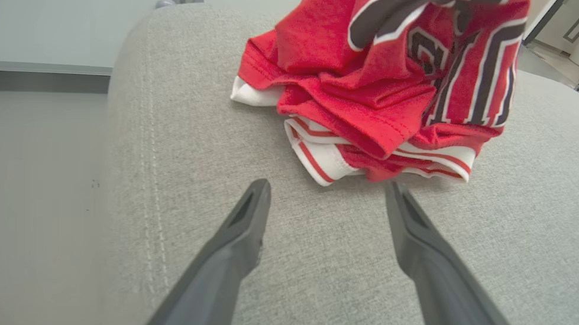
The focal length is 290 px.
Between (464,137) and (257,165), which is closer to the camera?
(464,137)

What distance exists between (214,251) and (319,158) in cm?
9.7

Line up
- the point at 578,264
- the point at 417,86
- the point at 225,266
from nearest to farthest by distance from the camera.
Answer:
the point at 225,266 < the point at 417,86 < the point at 578,264

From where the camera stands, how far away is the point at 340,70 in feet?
0.53

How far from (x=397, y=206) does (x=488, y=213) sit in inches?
6.00

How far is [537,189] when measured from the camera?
9.31 inches

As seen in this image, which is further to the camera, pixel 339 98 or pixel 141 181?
pixel 141 181

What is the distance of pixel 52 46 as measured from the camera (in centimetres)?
56.6

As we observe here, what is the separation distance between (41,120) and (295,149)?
629 millimetres

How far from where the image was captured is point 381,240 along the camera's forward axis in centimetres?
15.9

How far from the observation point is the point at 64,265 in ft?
1.40

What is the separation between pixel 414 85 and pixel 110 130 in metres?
0.23

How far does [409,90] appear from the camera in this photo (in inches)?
5.70

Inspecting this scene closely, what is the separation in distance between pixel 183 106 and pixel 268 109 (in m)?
0.06

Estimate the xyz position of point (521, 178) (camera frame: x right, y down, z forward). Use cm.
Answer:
(21.0, 1.4, 24.1)

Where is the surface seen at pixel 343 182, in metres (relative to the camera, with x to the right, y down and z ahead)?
(0.034, 0.013, 0.181)

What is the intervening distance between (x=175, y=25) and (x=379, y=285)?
299mm

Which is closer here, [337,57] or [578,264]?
[337,57]

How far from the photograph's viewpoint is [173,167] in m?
0.18

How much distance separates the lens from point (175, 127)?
0.677ft

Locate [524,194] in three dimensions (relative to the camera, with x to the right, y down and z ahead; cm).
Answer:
(19.9, 2.7, 22.6)

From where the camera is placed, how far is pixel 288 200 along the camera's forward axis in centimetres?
16.8

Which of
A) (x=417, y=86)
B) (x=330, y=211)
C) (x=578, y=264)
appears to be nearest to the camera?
(x=417, y=86)
